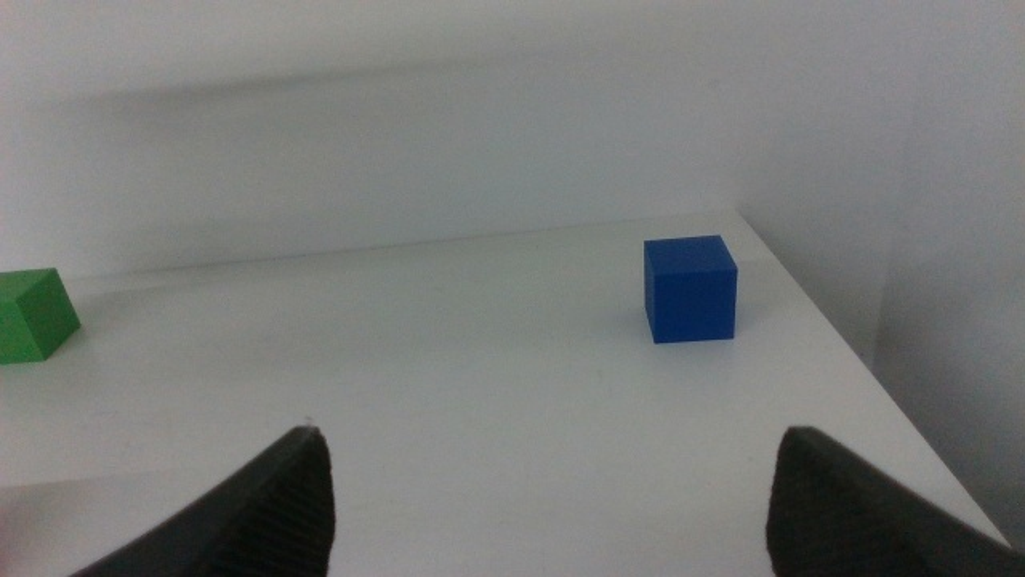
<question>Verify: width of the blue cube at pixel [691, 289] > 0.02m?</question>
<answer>yes</answer>
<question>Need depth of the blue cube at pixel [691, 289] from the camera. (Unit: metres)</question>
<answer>0.443m</answer>
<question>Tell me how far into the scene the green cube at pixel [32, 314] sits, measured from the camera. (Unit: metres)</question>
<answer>0.520m</answer>
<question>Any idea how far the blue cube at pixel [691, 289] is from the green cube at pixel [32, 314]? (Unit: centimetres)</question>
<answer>45.9cm</answer>
